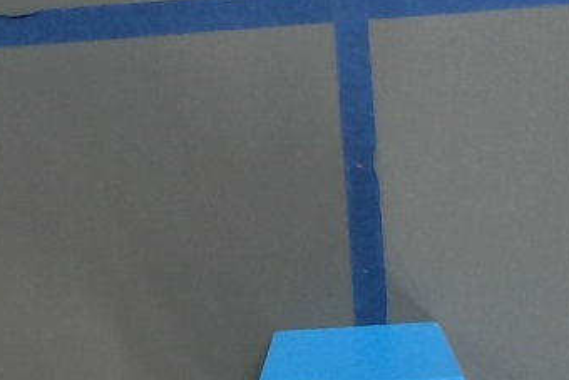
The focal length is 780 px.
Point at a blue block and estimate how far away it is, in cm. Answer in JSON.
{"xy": [409, 360], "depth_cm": 19.1}
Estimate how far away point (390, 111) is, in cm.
22.3
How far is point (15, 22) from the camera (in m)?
0.224
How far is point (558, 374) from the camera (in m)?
0.224
